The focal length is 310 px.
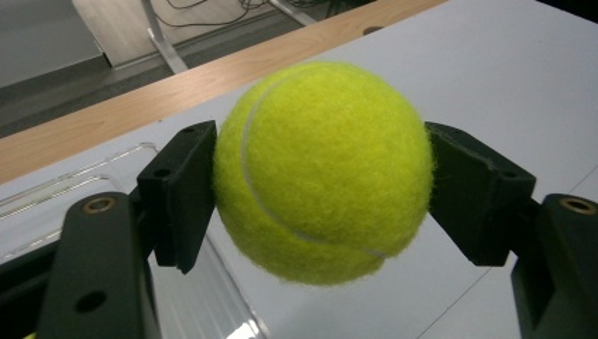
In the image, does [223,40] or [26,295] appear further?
[223,40]

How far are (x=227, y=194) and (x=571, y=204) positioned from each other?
0.09m

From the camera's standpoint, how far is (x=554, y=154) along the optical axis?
0.30 metres

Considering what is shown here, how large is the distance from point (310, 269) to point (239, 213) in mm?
27

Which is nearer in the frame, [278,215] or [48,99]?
[278,215]

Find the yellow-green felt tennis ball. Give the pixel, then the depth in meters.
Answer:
(323, 170), 0.082 meters

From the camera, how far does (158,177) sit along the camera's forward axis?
7.5cm

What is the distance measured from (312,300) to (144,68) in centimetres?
165.6

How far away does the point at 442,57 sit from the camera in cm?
39.9

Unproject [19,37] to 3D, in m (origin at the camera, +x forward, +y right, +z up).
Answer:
(1.287, -1.182, 0.558)

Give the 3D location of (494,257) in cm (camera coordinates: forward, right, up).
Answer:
(8.4, 5.4, -2.4)

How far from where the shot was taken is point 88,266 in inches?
2.21

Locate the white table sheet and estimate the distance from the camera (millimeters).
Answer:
(514, 64), 390 millimeters

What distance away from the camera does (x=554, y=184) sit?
274 mm

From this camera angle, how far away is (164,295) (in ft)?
0.70

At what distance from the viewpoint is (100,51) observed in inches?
58.23

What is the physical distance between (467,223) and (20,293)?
0.11 m

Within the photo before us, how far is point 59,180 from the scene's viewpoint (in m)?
0.19
